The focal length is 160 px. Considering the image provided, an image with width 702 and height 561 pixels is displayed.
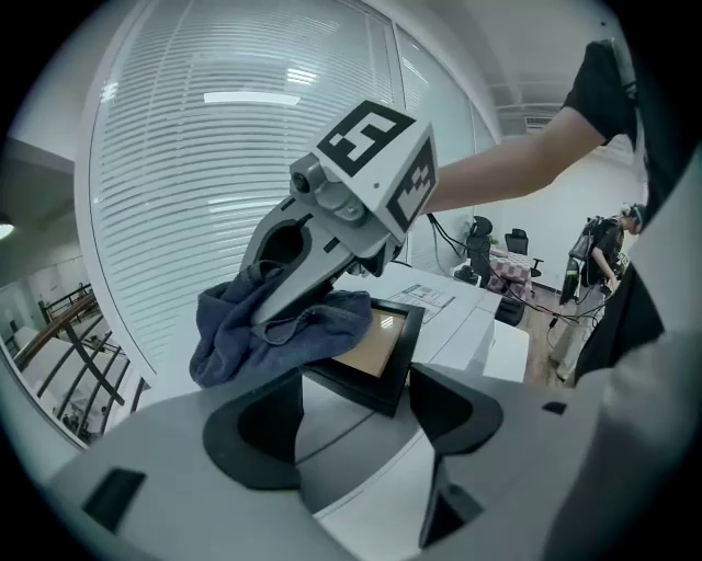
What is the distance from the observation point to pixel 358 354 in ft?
0.31

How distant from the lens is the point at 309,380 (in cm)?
10.3

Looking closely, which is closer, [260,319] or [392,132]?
[392,132]

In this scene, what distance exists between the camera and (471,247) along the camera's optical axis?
50.58 inches

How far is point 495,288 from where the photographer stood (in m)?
1.52

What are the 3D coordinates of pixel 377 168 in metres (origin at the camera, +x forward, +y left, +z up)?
(0.093, -0.015, 0.073)

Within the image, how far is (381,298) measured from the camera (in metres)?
0.22

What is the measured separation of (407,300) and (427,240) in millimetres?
853

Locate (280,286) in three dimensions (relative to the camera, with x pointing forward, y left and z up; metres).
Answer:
(0.127, 0.059, -0.004)

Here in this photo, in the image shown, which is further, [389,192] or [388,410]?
[389,192]

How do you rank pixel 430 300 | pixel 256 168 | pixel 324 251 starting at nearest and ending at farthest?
1. pixel 324 251
2. pixel 430 300
3. pixel 256 168

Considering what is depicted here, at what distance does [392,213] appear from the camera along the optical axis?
0.10 meters

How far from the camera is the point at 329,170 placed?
10.9cm

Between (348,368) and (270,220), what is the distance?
0.14m

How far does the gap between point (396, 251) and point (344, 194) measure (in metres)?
0.07

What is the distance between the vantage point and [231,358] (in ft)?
0.29

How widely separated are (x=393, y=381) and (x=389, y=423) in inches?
1.34

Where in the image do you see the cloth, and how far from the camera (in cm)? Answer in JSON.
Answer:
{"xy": [237, 340], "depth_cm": 9.5}
